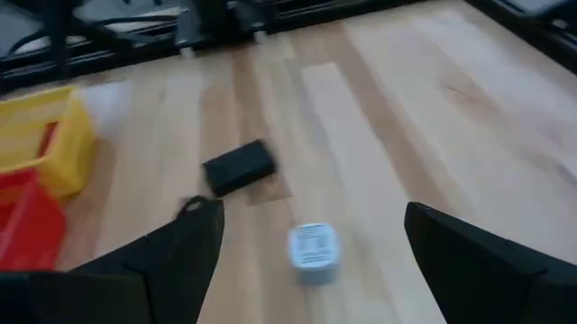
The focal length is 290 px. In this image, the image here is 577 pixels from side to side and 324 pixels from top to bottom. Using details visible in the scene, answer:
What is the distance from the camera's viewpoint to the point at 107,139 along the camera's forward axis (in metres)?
0.333

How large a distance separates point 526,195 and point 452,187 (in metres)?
0.053

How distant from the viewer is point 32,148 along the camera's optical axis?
327mm

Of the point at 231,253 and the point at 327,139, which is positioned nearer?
the point at 231,253

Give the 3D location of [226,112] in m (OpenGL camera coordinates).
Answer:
(-0.072, 0.059, -0.336)

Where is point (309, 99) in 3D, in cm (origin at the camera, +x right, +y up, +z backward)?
(2.3, 7.4, -33.3)

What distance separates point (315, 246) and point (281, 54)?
0.972ft

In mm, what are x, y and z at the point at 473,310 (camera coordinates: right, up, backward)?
(46, -37, -73)

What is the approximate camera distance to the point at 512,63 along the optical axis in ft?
1.077

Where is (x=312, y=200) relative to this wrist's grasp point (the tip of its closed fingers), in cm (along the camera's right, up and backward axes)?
(0.9, -1.2, -13.9)

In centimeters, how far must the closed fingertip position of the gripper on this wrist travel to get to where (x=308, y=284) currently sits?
11.6

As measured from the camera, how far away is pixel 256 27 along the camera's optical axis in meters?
0.411

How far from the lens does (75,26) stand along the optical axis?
389 mm

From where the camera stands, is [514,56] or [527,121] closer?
[527,121]

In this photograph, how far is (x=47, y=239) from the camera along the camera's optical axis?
0.232 metres

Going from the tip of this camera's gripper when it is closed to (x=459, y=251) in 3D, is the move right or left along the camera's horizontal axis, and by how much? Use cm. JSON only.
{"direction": "right", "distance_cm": 3.5}

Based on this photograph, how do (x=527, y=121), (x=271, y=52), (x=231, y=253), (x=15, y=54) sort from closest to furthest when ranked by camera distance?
(x=231, y=253) → (x=527, y=121) → (x=271, y=52) → (x=15, y=54)

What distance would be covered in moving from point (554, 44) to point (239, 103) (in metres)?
0.358

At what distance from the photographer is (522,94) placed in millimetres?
297

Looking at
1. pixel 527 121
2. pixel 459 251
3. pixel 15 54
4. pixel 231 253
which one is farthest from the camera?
pixel 15 54

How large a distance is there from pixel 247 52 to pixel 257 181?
23.0 centimetres

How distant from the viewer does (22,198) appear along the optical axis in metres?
0.215

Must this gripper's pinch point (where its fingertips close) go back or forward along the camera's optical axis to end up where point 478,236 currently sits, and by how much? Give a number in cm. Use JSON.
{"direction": "back", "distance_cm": 3.2}

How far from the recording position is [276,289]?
0.206m

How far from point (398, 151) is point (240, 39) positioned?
0.957 feet

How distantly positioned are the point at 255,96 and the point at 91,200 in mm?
201
